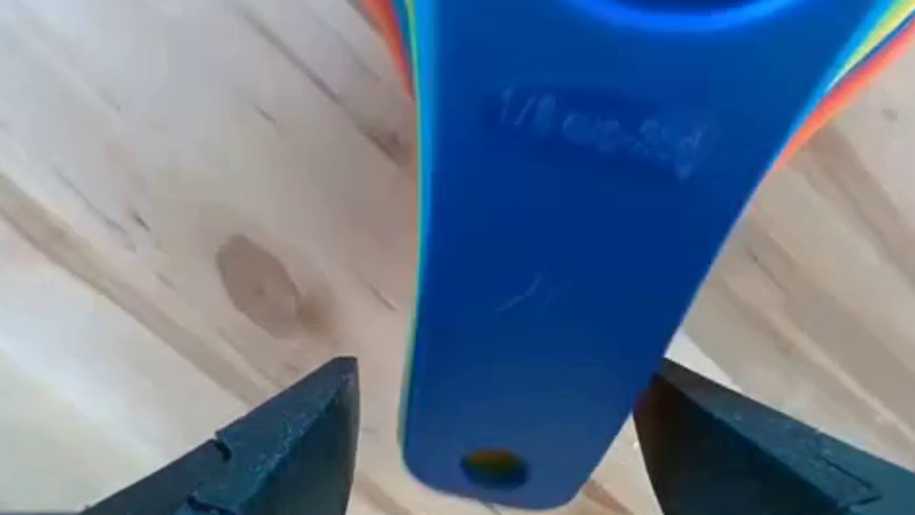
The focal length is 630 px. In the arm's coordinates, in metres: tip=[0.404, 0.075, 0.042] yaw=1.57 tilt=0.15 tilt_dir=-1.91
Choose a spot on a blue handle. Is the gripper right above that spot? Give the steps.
Blue handle: pixel (558, 255)
Spot straight below the gripper: (504, 381)
Error right in the image ≈ 0.007 m
Error up in the image ≈ 0.028 m
Image right, in the arm's axes = (cos(yaw), sin(yaw)) = (cos(1.57), sin(1.57)) = (0.001, 1.000)
Image up, in the arm's axes = (-sin(yaw), cos(yaw)) = (-1.000, 0.001)
Move = error right × image right + error up × image up = 0.007 × (0.001, 1.000) + 0.028 × (-1.000, 0.001) = (-0.028, 0.007) m
Goal = tip + move = (0.404, 0.075) + (-0.028, 0.007) = (0.376, 0.082) m
Distance to move = √((-0.028)² + 0.007²) = 0.029 m
Lined up (within 0.02 m)? 0.029 ≥ 0.02, so no
